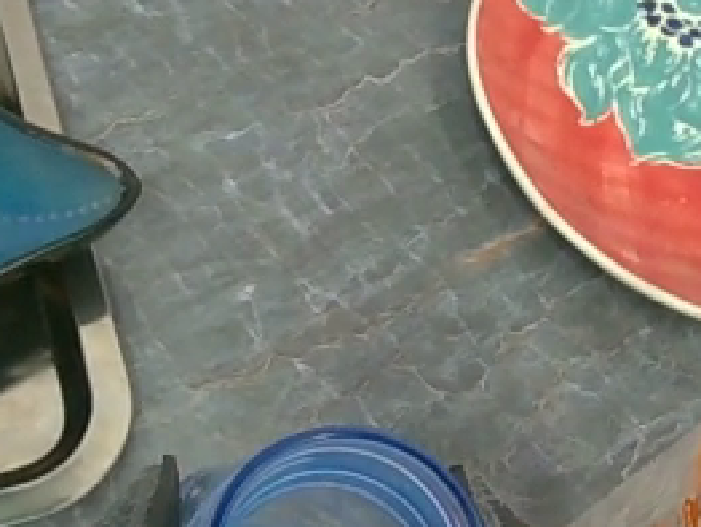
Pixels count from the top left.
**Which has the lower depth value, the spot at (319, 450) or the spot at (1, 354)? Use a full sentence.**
Comparing the spot at (319, 450) with the spot at (1, 354), the nearer to the camera is the spot at (319, 450).

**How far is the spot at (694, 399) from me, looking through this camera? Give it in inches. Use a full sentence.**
The estimated depth of the spot at (694, 399) from the camera is 14.8 inches.

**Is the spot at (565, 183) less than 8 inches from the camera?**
Nope

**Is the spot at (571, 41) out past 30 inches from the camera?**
Nope

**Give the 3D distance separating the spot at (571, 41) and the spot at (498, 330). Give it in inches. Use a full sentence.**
In the real scene, the spot at (571, 41) and the spot at (498, 330) are separated by 5.2 inches, point to point.

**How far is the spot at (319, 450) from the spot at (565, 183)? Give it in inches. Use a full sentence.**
Measured point to point, the spot at (319, 450) and the spot at (565, 183) are 11.5 inches apart.

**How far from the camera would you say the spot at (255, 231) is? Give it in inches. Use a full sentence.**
The distance from the camera to the spot at (255, 231) is 14.8 inches.

